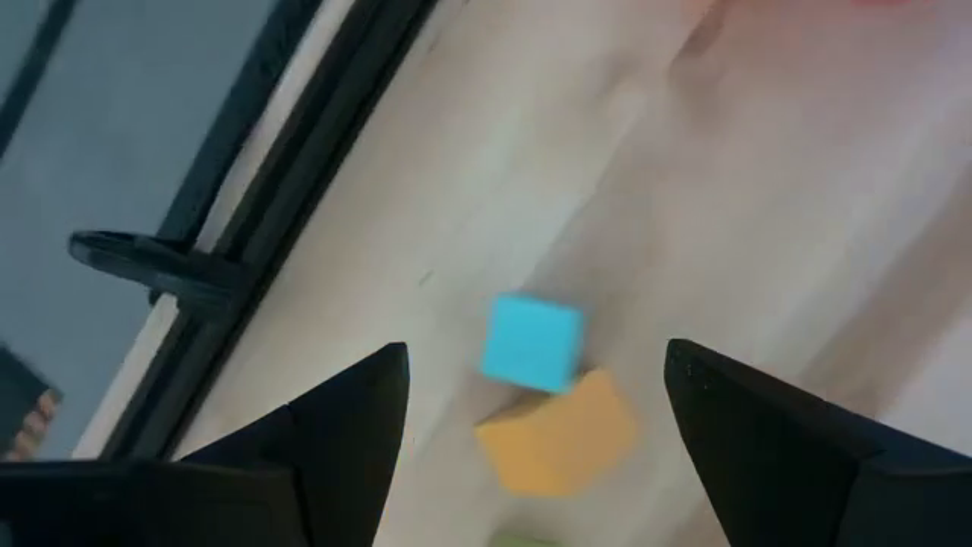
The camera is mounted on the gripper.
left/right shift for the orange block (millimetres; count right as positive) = 12
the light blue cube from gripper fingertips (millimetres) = 62
